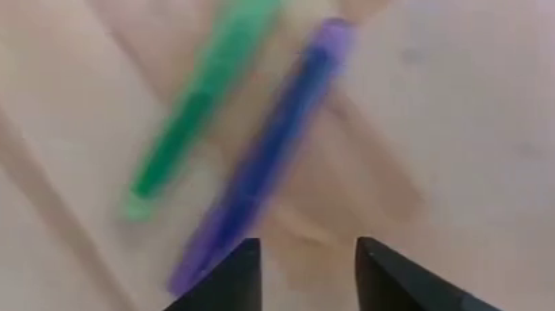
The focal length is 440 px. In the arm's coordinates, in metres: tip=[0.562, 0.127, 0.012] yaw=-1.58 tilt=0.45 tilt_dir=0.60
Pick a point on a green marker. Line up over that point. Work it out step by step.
Green marker: pixel (255, 0)
Going straight down, the gripper lands at: (325, 254)
Offset right in the image ≈ -0.020 m
Offset up in the image ≈ 0.071 m
Image right, in the arm's axes = (cos(yaw), sin(yaw)) = (cos(-1.58), sin(-1.58)) = (-0.009, -1.000)
Image up, in the arm's axes = (-sin(yaw), cos(yaw)) = (1.000, -0.009)
Move = offset right × image right + offset up × image up = -0.020 × (-0.009, -1.000) + 0.071 × (1.000, -0.009) = (0.071, 0.019) m
Goal = tip + move = (0.562, 0.127) + (0.071, 0.019) = (0.633, 0.146) m
Distance to move = √(0.071² + 0.019²) = 0.073 m
Lined up to begin with (within 0.02 m)? 0.073 ≥ 0.02, so no
